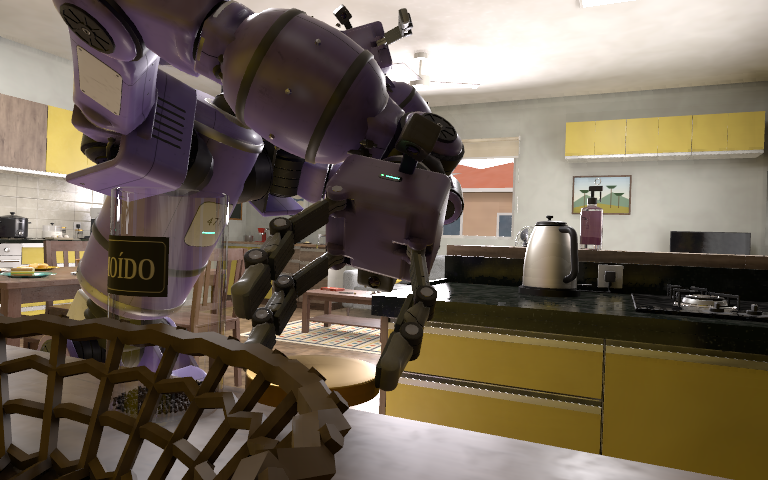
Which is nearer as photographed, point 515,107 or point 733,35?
point 733,35

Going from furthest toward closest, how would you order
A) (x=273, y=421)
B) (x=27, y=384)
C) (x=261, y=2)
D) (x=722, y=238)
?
(x=722, y=238)
(x=261, y=2)
(x=27, y=384)
(x=273, y=421)

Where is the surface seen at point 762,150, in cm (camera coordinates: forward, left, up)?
(523.0, -380.3, 89.9)

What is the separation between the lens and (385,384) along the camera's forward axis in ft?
1.006

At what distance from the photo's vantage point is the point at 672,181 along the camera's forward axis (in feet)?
19.129

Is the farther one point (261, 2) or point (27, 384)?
point (261, 2)

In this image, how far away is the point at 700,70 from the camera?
5.238m

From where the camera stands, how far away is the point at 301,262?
23.696 feet

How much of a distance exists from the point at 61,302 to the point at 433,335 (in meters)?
4.715

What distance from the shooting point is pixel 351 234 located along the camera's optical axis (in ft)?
1.332

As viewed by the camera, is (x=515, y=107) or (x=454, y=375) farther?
(x=515, y=107)

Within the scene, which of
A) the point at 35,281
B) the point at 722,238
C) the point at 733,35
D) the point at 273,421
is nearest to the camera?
the point at 273,421

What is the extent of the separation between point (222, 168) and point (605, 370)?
1.061 m

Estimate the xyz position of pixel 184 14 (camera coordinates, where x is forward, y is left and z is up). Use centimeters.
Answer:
(45.6, 17.5, 19.7)

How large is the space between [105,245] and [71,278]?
210.2 centimetres

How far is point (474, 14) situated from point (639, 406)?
3.570m

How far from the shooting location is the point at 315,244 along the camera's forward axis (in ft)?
23.891

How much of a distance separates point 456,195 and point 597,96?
18.949 feet

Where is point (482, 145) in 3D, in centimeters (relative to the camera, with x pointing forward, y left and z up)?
(670.2, -126.8, 121.7)

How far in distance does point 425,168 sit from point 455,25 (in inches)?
169.21

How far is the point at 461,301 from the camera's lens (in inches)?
59.03

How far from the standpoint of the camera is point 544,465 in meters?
0.290

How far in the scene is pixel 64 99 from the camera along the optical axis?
5523 mm
